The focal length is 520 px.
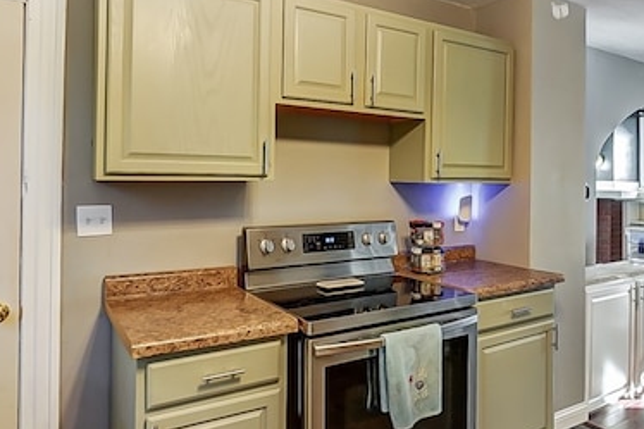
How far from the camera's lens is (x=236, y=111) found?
2010mm

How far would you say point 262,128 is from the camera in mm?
2055

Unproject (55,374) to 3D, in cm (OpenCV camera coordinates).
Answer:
(-95, 58, 203)

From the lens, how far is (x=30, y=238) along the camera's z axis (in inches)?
77.9

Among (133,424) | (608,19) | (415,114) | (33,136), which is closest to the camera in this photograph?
(133,424)

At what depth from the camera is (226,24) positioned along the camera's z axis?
1.97 meters

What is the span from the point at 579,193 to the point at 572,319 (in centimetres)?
72

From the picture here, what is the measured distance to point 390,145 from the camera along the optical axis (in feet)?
8.88

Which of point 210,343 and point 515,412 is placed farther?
point 515,412

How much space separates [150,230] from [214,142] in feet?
1.54

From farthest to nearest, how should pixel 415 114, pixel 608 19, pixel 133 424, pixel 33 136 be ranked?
pixel 608 19 > pixel 415 114 > pixel 33 136 > pixel 133 424

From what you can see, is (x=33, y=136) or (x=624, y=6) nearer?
(x=33, y=136)

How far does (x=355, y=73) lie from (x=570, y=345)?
1925 mm

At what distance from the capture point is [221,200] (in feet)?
7.54

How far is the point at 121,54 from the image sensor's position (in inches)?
71.8

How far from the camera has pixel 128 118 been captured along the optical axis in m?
1.85

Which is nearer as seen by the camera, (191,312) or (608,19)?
(191,312)

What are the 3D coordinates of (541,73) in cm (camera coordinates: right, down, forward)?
(117, -75, 265)

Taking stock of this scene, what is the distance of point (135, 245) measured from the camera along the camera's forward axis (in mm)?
2145

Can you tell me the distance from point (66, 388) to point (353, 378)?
1076mm

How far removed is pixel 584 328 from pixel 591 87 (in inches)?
71.4

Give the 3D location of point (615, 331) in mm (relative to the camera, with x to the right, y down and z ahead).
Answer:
(1814, 724, 3025)

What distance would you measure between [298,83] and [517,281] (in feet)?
4.27
